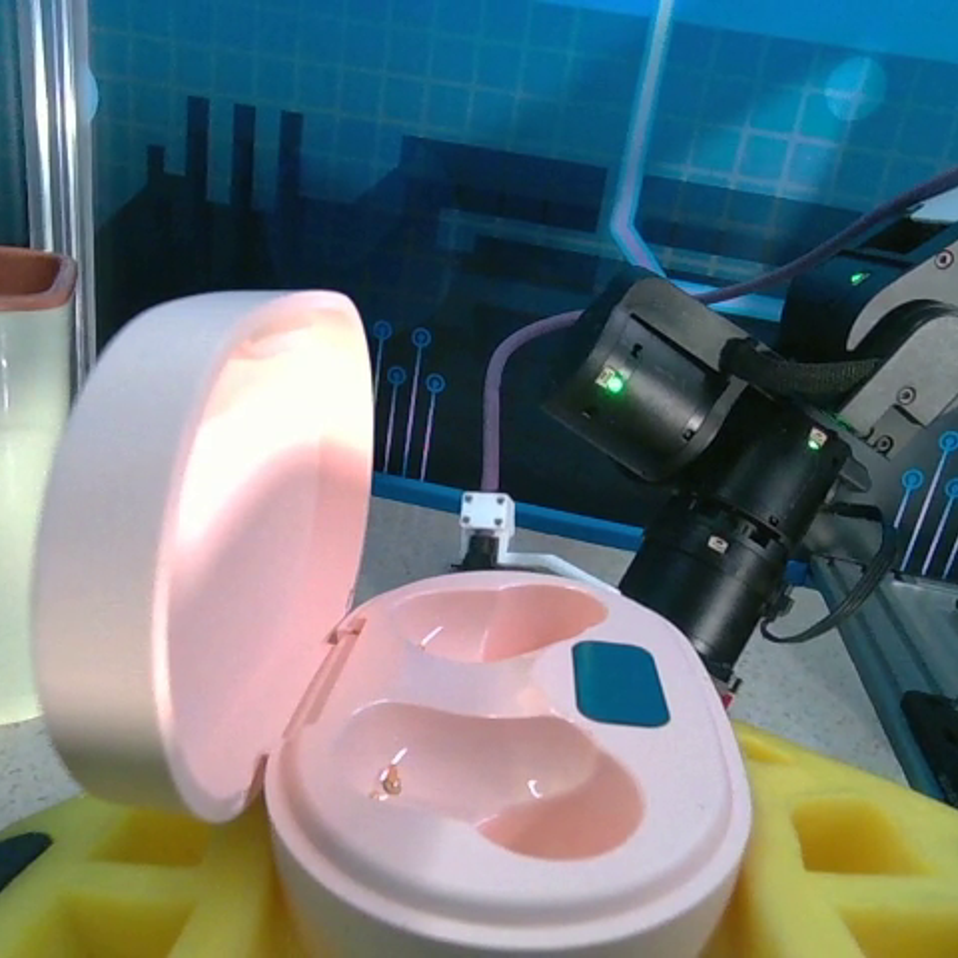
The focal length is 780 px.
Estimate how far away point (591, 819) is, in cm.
5.8
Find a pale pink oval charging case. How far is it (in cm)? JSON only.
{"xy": [491, 759], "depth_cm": 6.1}
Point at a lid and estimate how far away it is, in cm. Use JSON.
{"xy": [204, 529], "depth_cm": 6.2}
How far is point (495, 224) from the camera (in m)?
0.660
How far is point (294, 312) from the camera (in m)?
0.067
